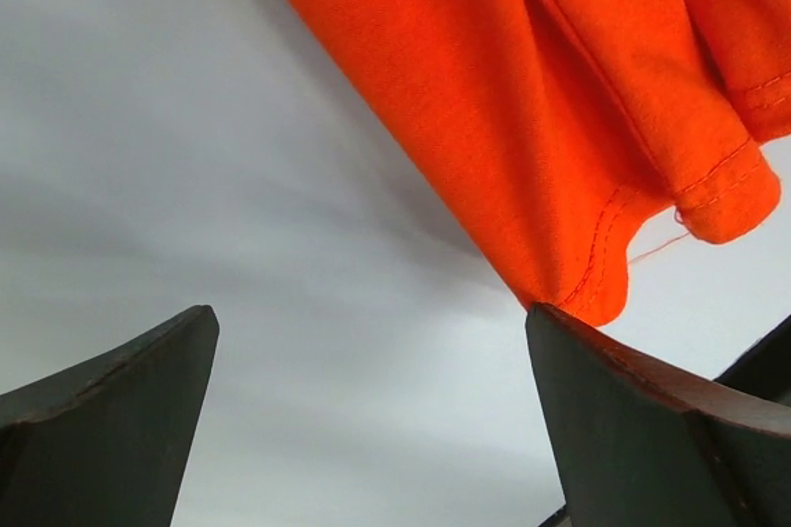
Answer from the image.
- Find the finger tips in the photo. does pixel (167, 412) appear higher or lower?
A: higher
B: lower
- B
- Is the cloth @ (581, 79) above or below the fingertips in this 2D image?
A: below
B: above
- B
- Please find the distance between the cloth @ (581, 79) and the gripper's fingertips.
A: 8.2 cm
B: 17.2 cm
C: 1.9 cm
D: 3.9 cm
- A
